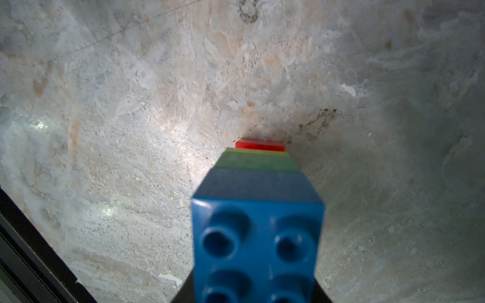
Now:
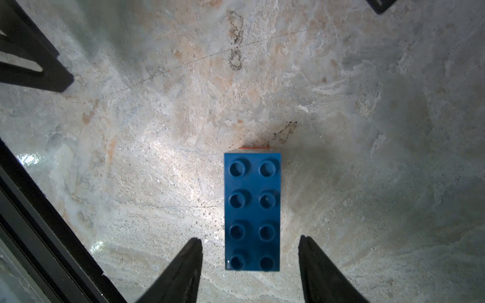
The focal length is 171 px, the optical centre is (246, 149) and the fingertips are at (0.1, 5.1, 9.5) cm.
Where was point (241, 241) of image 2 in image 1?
out of view
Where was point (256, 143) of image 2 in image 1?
[272, 137]
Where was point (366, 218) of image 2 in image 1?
[418, 251]
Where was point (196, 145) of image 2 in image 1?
[188, 134]
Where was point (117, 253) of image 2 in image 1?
[91, 260]
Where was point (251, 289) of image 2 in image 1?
out of view
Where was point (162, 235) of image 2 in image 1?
[144, 246]
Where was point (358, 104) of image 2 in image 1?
[438, 88]
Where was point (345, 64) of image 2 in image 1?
[428, 18]
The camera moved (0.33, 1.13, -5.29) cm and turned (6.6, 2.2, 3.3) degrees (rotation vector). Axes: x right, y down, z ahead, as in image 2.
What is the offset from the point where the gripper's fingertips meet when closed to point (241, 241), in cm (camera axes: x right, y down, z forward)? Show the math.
Match in image 1: out of view, so can't triangulate
Depth by eye ~ 10.1 cm
Right of the camera ~ -0.3 cm
Down from the camera ~ 5.1 cm
From the fingertips = (right, down, depth) - fingertips = (-0.3, 5.1, 10.1) - (0.1, 5.1, 9.5) = (-0.4, 0.0, 0.6) cm
If I closed now, would that point be between the fingertips? maybe
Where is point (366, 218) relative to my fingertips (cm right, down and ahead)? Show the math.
Match in image 1: (418, 251)
Lens distortion: small
Corrected for the turn = (418, 251) rotated by (-6.6, -2.2, -3.3) degrees = (424, 264)
Shift in x = 424 - 366 = 58 px
Pixels from centre = 424 - 246 = 178 px
Depth = (focal length * move right - pixels from centre * move ahead) / shift = (171 * 0.33 - 178 * (-5.29)) / 58 = (56.43 - (-941.62)) / 58 = 998.05 / 58 = 17.2 cm
Right of the camera ~ 12.1 cm
Down from the camera ~ 6.5 cm
From the fingertips = (right, down, depth) - fingertips = (12.1, 6.5, 17.2) - (0.1, 5.1, 9.5) = (12.0, 1.4, 7.7) cm
If I closed now, would that point be between the fingertips? no
